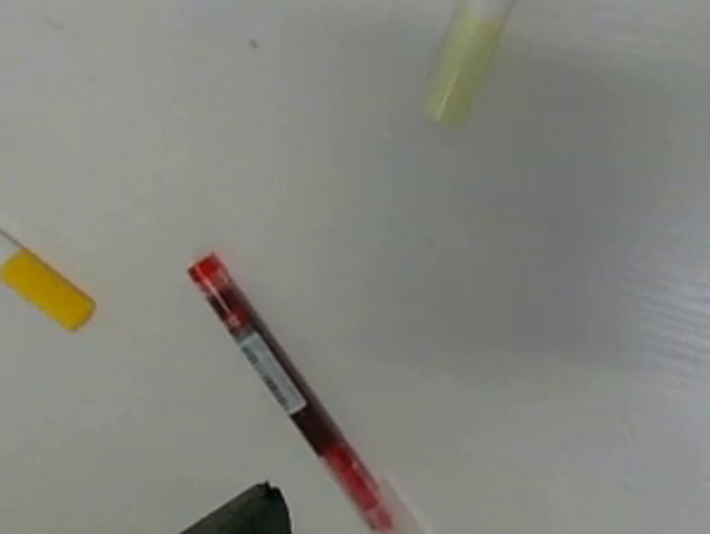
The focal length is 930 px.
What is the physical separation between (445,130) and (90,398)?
17.3cm

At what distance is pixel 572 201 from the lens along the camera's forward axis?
10.39 inches

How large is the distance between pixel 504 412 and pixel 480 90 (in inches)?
4.07

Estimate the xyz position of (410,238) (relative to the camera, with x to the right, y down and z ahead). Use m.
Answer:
(0.017, -0.008, 0.287)

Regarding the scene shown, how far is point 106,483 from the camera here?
1.217 ft

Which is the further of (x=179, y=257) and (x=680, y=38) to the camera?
(x=179, y=257)

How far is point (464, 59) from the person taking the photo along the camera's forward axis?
25.6 centimetres

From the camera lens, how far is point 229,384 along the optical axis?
332mm

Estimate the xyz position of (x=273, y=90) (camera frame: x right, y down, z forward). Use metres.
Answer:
(-0.022, -0.051, 0.286)

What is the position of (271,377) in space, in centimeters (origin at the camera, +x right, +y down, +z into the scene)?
(-2.7, 3.7, 31.4)

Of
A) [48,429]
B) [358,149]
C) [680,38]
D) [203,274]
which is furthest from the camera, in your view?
[48,429]

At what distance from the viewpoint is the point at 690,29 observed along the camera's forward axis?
236mm

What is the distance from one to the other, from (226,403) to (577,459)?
0.409 feet

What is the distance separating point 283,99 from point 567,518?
6.42 inches

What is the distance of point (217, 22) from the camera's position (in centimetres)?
28.5

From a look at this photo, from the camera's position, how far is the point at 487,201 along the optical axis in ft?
0.898

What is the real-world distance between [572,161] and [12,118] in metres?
0.180

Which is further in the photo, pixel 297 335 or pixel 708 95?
pixel 297 335

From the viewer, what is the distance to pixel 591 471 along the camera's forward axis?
0.293m

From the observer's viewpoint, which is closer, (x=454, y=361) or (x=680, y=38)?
(x=680, y=38)

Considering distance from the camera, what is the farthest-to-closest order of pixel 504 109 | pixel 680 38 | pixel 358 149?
pixel 358 149 > pixel 504 109 > pixel 680 38

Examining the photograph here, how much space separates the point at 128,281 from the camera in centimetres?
33.1

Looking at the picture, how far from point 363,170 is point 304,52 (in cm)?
3.7
